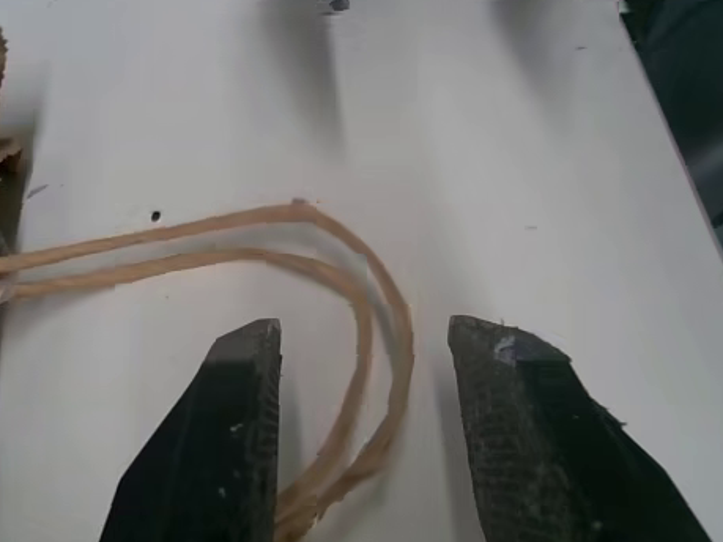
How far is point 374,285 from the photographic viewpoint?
135 millimetres

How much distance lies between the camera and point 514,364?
82mm

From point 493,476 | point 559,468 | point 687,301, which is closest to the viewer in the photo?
point 559,468

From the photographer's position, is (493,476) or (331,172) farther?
(331,172)

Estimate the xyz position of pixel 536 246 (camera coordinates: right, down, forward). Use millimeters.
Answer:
(38, -5, 140)

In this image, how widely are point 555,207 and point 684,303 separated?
0.033 metres

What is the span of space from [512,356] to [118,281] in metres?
0.096

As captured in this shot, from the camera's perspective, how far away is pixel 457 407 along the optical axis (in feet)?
0.387

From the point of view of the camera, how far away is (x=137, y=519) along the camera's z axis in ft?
0.207

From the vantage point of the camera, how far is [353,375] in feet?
0.407

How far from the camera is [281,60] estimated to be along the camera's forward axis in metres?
0.182

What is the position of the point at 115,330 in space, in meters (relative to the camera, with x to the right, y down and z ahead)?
(-0.055, 0.013, 0.138)

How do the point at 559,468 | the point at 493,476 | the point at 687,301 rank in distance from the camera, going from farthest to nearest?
the point at 687,301 > the point at 493,476 > the point at 559,468

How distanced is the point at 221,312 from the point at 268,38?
9.3 centimetres

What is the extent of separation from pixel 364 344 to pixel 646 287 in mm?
59

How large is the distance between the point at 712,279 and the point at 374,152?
0.261ft

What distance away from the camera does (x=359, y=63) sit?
0.583 ft

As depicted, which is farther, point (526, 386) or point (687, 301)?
point (687, 301)

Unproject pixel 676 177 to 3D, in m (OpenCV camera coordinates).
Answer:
(0.070, -0.021, 0.145)

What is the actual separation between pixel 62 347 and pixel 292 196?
0.063 meters

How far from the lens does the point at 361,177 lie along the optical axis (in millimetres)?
154

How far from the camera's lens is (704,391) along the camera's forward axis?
4.79 inches
